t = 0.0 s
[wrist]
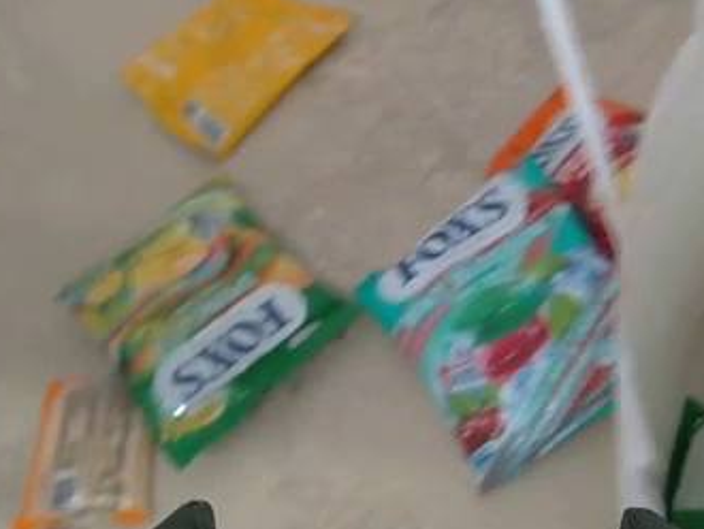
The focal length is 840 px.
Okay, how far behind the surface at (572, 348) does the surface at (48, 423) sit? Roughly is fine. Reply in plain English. The surface at (48, 423) is farther by 11 cm.
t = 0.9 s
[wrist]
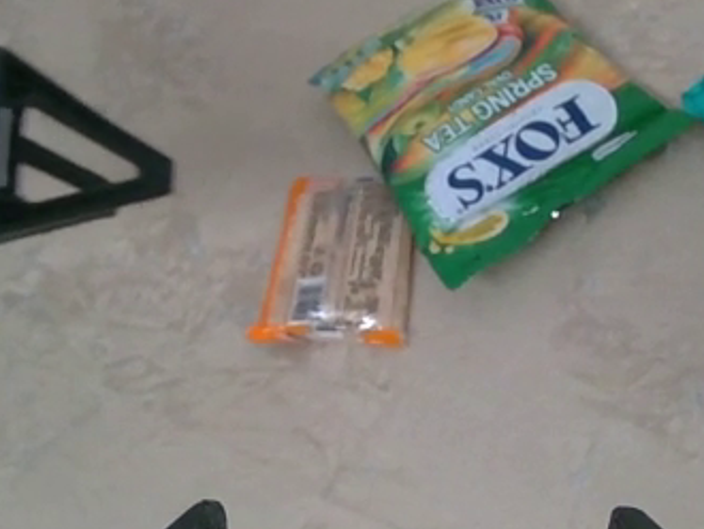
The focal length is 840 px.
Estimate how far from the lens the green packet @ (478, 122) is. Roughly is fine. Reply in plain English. Around 40 cm.
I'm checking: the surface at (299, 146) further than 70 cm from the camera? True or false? false
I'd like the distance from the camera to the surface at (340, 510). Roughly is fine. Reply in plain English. Estimated at 38 cm.
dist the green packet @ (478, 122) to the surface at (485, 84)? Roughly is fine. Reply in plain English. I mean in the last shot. Looks like 2 cm.
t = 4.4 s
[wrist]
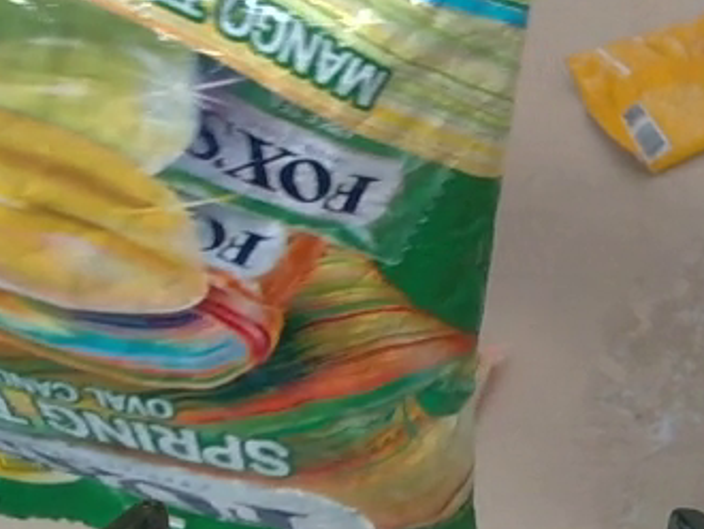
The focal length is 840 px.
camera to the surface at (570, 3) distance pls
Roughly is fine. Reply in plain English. Approximately 68 cm.
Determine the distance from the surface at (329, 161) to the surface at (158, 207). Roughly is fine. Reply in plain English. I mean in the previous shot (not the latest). Around 11 cm, point to point.
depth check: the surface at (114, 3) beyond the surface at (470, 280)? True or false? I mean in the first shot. true
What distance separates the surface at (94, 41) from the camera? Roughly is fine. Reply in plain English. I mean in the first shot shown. Somewhere near 72 cm.
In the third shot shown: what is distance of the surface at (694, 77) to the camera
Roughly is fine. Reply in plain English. Depth: 54 cm.
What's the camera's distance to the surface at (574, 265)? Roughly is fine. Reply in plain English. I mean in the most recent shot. Roughly 48 cm from the viewpoint.
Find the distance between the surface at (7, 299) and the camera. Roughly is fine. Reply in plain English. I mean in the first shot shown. The camera is 60 cm from the surface at (7, 299).
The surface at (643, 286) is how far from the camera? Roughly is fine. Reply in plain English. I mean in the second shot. Roughly 37 cm.
